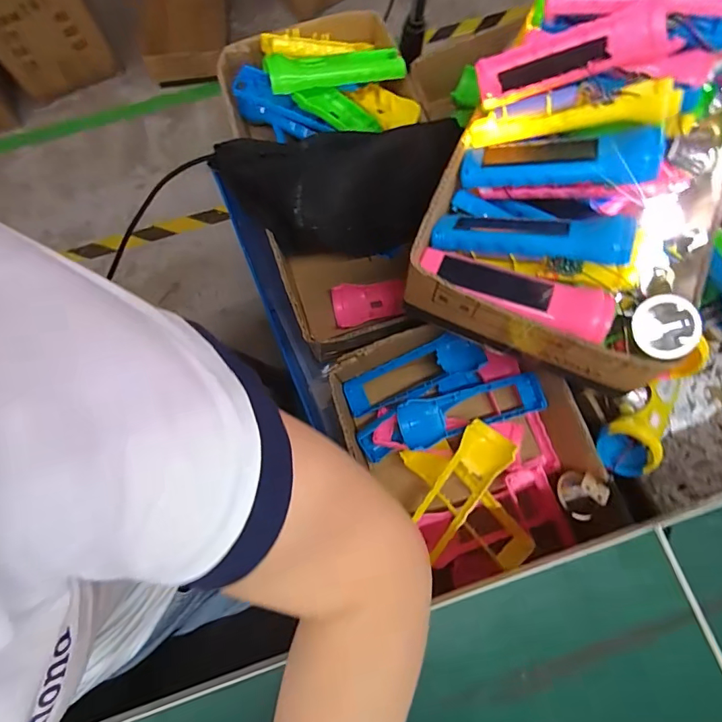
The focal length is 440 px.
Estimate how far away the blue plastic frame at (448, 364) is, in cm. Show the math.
Endpoints: (347, 404), (476, 343)
Actual size: about 15.7 cm
Size in pixels = sqrt((476 - 347)^2 + (404 - 343)^2) = 143 px
Depth = focal length * actual size / size in pixels = 440 * 15.7 / 143 = 48.3 cm
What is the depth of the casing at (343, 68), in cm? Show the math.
Endpoints: (267, 74), (406, 66)
Actual size: about 16.0 cm
Size in pixels = sqrt((406 - 267)^2 + (74 - 66)^2) = 139 px
Depth = focal length * actual size / size in pixels = 440 * 16.0 / 139 = 50.6 cm
